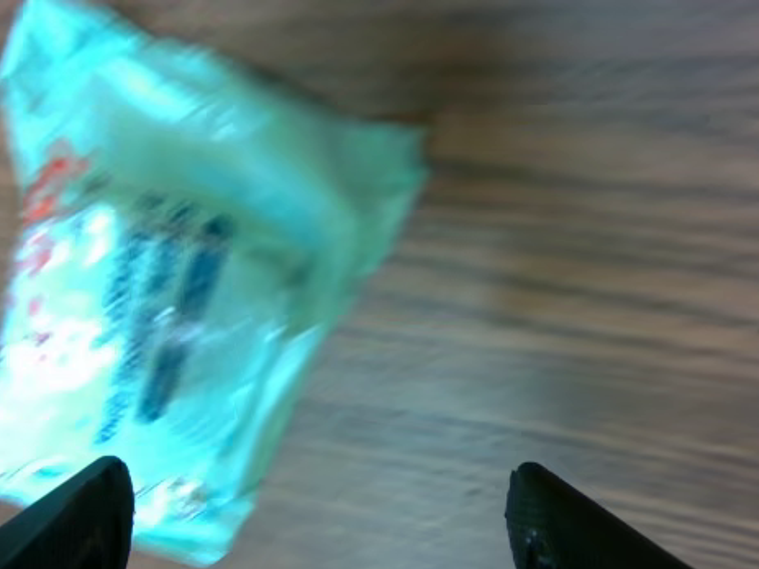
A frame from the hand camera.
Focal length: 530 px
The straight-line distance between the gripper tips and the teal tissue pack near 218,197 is 5.6 cm.
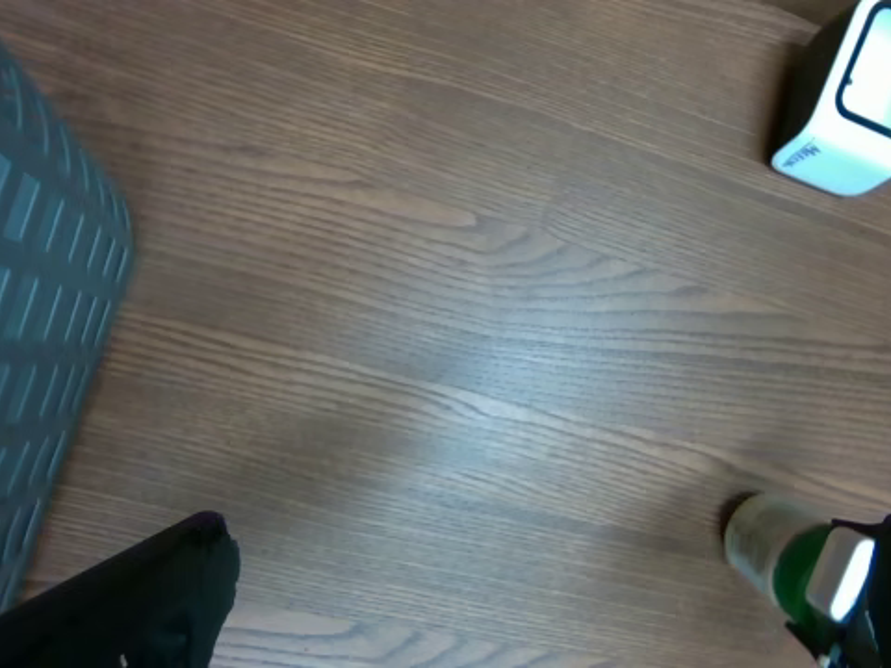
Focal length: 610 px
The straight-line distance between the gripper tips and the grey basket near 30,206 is 24.3 cm.
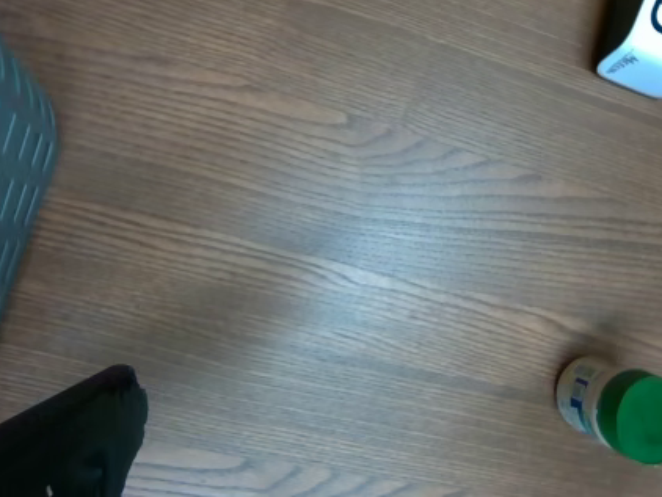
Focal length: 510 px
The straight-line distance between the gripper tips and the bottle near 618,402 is 34.0 cm.
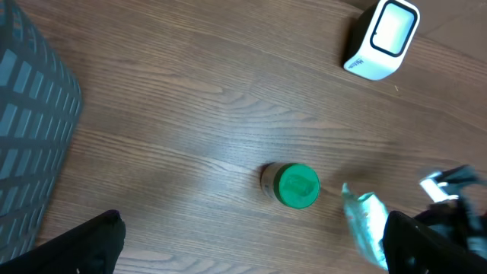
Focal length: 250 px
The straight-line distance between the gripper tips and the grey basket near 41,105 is 25.1 cm.
